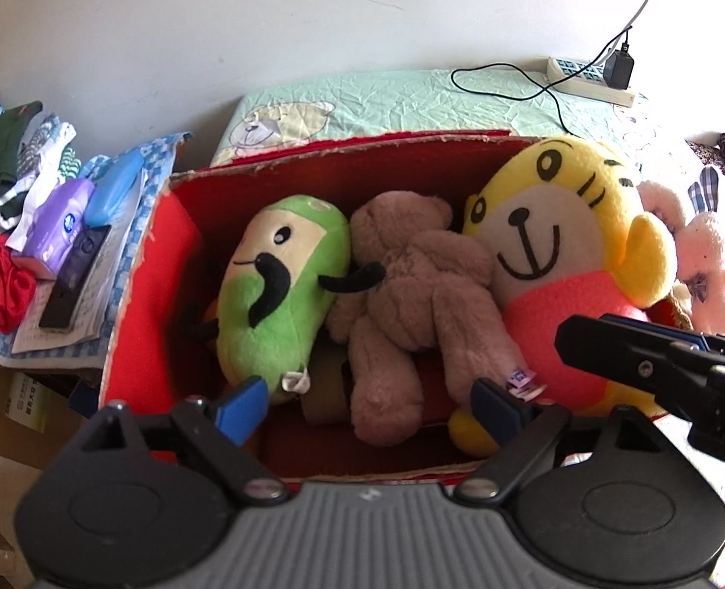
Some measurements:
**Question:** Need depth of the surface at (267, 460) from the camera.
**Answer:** approx. 22.1 centimeters

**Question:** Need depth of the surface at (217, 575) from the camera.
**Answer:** approx. 3.8 centimeters

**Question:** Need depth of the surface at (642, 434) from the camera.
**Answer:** approx. 6.7 centimeters

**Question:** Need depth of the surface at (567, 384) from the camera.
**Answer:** approx. 14.3 centimeters

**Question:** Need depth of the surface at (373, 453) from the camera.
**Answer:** approx. 21.2 centimeters

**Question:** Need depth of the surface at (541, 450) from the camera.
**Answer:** approx. 6.8 centimeters

